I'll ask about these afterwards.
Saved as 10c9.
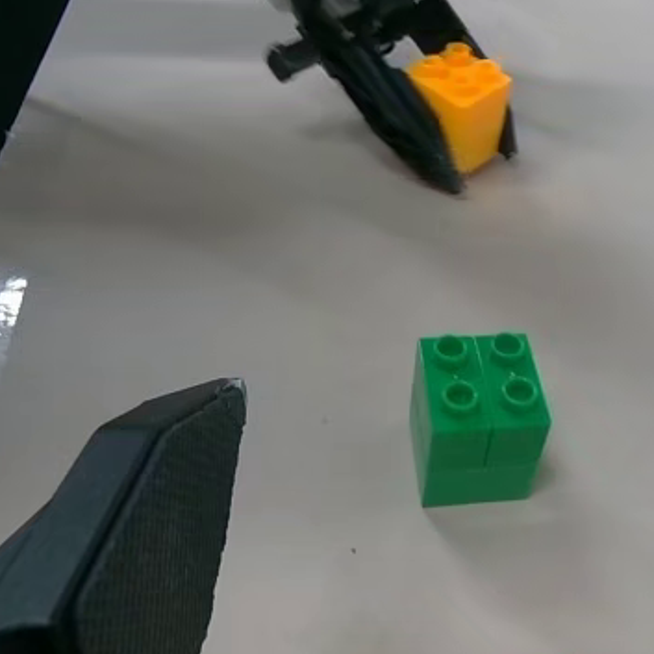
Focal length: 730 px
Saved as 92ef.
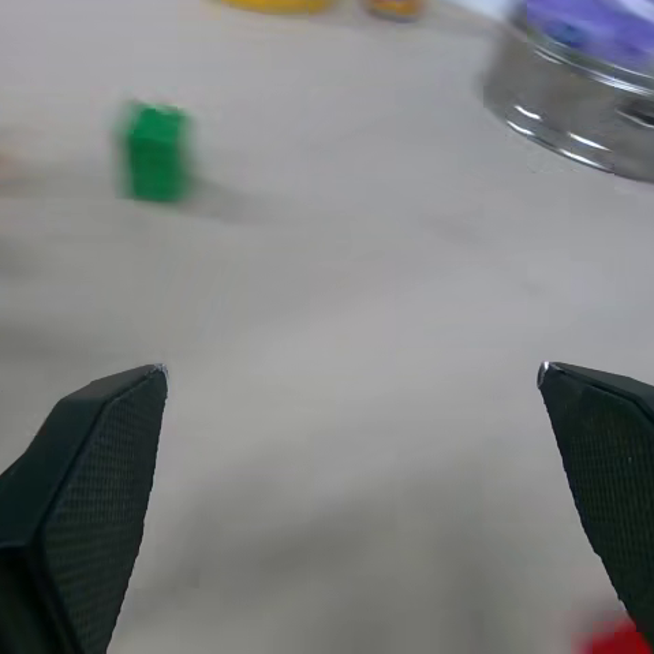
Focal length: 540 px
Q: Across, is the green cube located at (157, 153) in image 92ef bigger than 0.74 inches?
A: yes
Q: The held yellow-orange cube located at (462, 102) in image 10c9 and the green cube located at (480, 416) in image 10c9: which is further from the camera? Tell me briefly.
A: The held yellow-orange cube is more distant.
